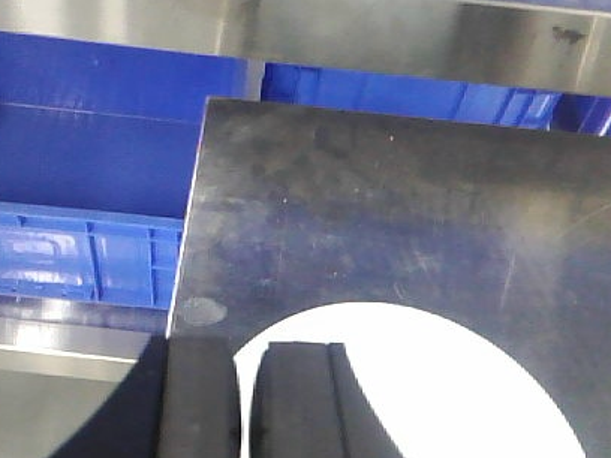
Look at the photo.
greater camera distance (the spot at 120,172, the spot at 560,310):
The spot at 120,172.
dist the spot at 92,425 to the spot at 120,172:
91.5 centimeters.
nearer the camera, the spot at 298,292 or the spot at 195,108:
The spot at 298,292.
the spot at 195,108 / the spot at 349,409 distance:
95.9 centimeters.
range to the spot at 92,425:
8.8 centimeters.
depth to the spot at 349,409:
9.8 centimeters.
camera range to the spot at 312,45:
45.0 centimeters.
